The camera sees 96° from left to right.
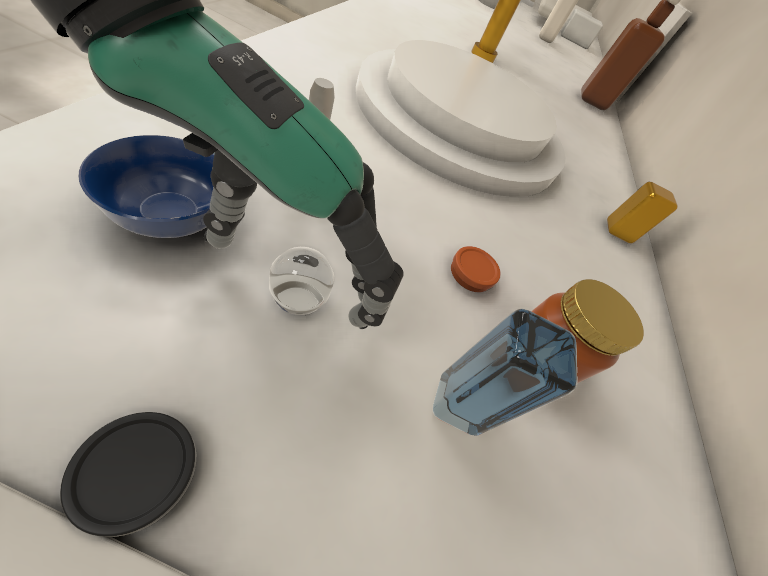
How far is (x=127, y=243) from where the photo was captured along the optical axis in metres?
0.314

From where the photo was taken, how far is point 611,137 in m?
0.903

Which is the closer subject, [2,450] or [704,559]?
[2,450]

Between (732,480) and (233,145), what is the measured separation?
0.530 m

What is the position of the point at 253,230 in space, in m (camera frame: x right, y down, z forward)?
(-0.139, -0.061, 0.366)

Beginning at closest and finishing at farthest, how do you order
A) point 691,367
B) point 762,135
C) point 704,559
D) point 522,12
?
point 704,559
point 691,367
point 762,135
point 522,12

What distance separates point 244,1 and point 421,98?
3411 millimetres

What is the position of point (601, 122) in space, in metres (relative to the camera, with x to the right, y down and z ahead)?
(0.600, -0.456, 0.950)

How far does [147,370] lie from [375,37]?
0.848 metres

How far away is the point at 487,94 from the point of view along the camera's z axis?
2.001 feet

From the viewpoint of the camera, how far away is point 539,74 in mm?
1031

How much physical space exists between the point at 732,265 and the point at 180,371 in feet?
2.152

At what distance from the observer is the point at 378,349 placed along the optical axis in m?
0.331

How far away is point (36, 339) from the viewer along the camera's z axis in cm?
24.9

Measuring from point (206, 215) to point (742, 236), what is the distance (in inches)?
25.64

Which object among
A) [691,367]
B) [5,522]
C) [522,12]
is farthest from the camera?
[522,12]

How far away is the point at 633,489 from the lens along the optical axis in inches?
12.94

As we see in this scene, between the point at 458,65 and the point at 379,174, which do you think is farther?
the point at 458,65

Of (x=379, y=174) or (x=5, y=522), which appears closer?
(x=5, y=522)

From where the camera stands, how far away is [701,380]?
423 millimetres

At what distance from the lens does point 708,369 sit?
42.2 cm

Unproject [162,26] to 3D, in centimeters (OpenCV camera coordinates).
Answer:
(-9.3, -11.0, 14.5)

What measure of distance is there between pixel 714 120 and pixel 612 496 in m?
0.702
